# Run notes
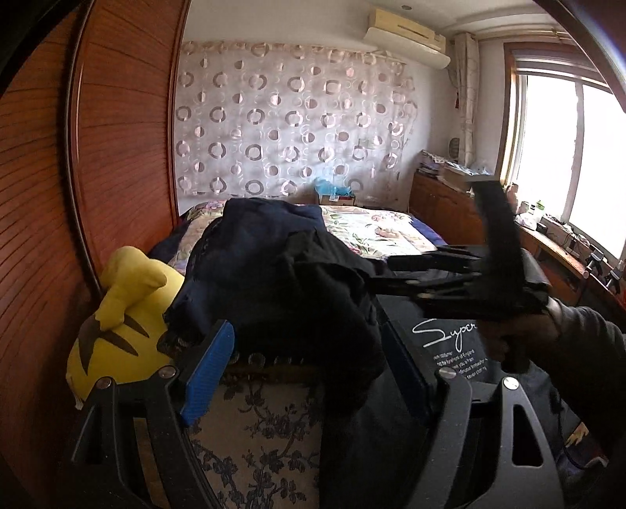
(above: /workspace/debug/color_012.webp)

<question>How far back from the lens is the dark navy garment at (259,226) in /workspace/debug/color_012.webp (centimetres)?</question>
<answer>about 31 cm</answer>
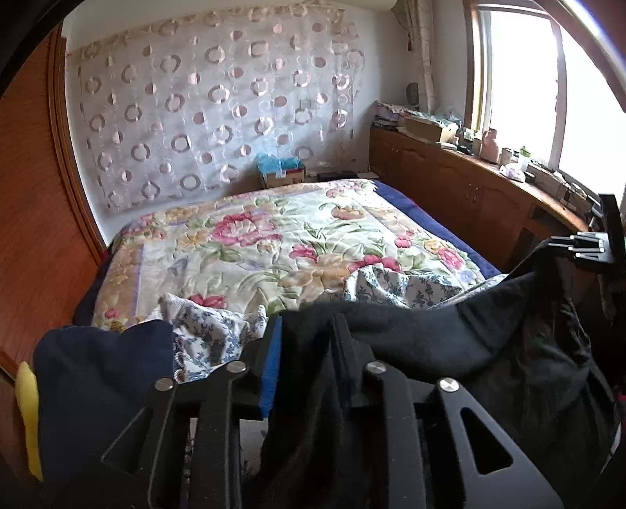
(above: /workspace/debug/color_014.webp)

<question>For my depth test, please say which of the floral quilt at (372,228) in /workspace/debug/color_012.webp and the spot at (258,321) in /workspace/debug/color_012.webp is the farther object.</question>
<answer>the floral quilt at (372,228) in /workspace/debug/color_012.webp</answer>
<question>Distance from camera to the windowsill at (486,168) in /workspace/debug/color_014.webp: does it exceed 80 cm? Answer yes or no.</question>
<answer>yes</answer>
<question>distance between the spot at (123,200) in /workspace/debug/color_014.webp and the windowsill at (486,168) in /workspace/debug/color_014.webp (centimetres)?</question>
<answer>about 242 cm</answer>
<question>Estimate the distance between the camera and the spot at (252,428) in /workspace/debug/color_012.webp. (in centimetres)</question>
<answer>about 17 cm</answer>
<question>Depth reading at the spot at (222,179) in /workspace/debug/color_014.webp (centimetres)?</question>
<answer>about 166 cm</answer>
